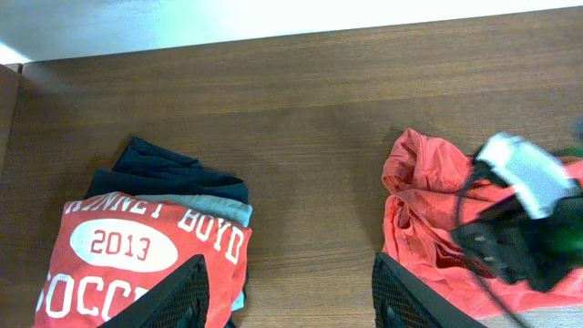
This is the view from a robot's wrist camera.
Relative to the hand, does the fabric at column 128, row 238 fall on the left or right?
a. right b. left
b. left
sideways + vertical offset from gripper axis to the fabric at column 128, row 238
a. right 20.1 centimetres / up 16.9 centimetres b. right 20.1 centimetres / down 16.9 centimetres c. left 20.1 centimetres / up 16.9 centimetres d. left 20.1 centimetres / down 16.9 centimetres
d. left 20.1 centimetres / down 16.9 centimetres
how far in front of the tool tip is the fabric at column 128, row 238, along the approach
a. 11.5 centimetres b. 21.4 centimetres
b. 21.4 centimetres
